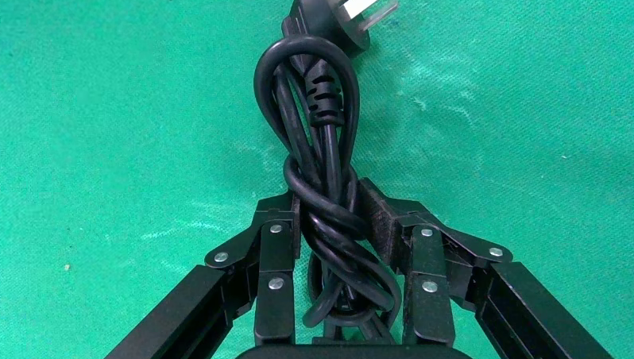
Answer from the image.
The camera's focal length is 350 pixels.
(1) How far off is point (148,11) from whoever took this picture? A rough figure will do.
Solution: 0.15 m
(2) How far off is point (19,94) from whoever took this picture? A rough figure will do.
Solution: 0.17 m
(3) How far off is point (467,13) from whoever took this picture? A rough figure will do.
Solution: 0.14 m
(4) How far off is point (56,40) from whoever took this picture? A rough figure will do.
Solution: 0.16 m
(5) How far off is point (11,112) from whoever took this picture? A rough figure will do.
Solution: 0.17 m
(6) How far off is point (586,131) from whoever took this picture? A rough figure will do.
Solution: 0.14 m
